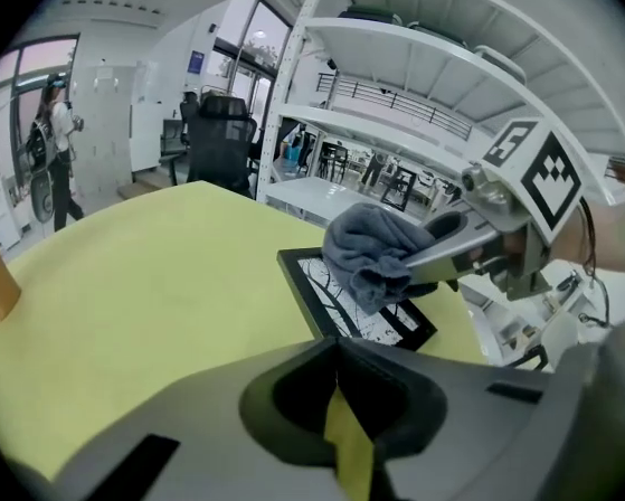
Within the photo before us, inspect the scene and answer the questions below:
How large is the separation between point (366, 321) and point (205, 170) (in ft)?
4.912

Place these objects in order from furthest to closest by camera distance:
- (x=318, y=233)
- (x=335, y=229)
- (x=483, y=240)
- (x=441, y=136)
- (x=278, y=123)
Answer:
(x=441, y=136) → (x=278, y=123) → (x=318, y=233) → (x=335, y=229) → (x=483, y=240)

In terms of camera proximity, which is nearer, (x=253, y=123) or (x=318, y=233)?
(x=318, y=233)

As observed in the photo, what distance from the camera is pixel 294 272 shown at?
0.172 m

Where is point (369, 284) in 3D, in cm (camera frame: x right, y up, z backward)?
(5.3, -3.2, -15.0)

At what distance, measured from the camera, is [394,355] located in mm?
70

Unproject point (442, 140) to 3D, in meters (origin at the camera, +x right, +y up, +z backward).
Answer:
(4.424, 3.950, -4.331)

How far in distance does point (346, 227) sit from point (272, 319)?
10.8cm

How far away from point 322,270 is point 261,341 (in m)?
0.096

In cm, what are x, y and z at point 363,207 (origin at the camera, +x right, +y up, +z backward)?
(4.8, 4.1, -15.2)

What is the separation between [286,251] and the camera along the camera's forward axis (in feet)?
0.637

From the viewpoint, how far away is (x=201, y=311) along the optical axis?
0.411ft

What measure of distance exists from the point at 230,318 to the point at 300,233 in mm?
171

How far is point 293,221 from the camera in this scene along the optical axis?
29.5 cm

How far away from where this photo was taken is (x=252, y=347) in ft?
0.371

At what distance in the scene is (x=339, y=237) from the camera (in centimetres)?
16.5

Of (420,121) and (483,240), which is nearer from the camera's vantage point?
(483,240)

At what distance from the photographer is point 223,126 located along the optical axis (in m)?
1.058

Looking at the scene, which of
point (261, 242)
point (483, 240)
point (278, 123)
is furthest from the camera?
point (278, 123)

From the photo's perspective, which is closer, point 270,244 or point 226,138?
point 270,244

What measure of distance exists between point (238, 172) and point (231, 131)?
1.081 ft

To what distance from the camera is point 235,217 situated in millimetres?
264

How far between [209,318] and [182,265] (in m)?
0.075
